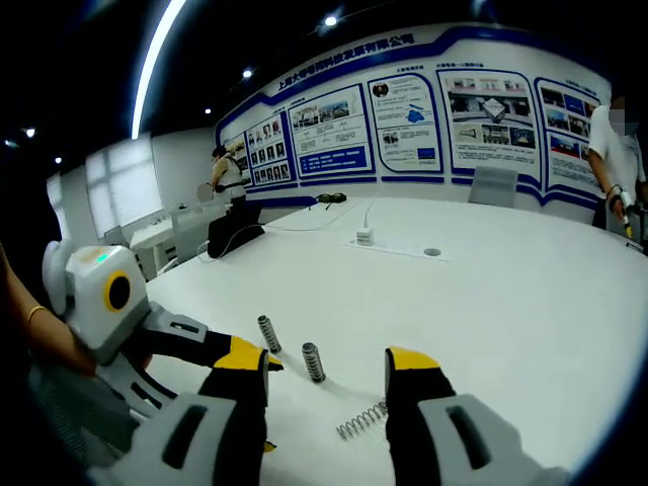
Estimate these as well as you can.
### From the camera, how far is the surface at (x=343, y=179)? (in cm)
252 cm.

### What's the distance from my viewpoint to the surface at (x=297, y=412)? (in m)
0.17 m.

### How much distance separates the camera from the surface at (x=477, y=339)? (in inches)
8 in.

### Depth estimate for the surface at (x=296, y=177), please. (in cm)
298 cm.

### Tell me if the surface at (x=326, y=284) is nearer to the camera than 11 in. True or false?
False.

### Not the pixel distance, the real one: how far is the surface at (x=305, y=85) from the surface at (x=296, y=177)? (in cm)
137 cm.

